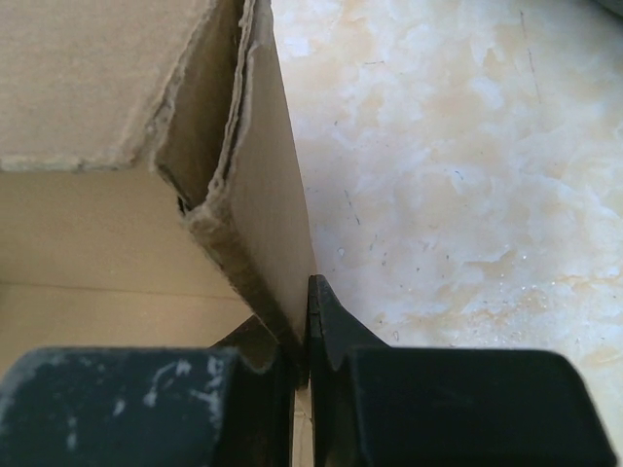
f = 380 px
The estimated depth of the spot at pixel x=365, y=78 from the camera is 24.9 cm.
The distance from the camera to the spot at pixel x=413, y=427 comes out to 3.0 cm.
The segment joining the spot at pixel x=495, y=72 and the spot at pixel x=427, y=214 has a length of 10.1 cm.
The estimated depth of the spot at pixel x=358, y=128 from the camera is 24.2 cm.
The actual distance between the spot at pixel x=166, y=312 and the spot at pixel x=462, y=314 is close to 16.7 cm.
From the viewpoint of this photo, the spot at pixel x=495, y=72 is 23.5 cm away.
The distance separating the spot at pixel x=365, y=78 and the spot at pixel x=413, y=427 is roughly 25.1 cm.
